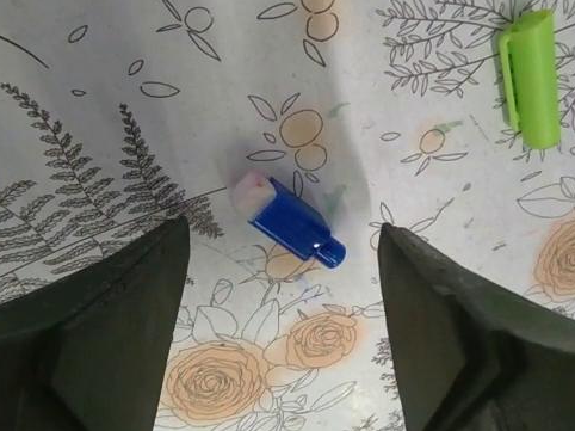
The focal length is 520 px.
Pulling a string tight with the blue cap at [288, 220] as the anchor and the green cap at [530, 79] as the far end, which way does it stretch in the image, left or right? right
In the camera image, is it false that the blue cap at [288, 220] isn't on the green cap at [530, 79]'s right? no
Reading the image from its top edge downward, does the green cap at [530, 79] come before the blue cap at [288, 220]? yes
